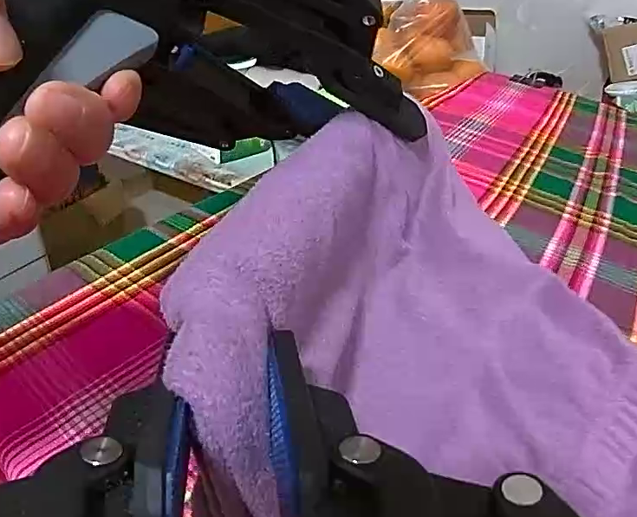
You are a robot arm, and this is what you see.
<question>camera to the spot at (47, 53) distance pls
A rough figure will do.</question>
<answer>11cm</answer>
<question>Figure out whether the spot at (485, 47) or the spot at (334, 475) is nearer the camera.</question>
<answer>the spot at (334, 475)</answer>
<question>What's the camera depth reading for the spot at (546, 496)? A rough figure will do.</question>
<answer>7cm</answer>
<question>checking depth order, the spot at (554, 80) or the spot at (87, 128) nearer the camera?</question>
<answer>the spot at (87, 128)</answer>
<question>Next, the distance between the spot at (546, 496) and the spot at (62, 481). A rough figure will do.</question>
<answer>7cm</answer>
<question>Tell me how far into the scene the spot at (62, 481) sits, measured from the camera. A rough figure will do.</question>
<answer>7cm</answer>
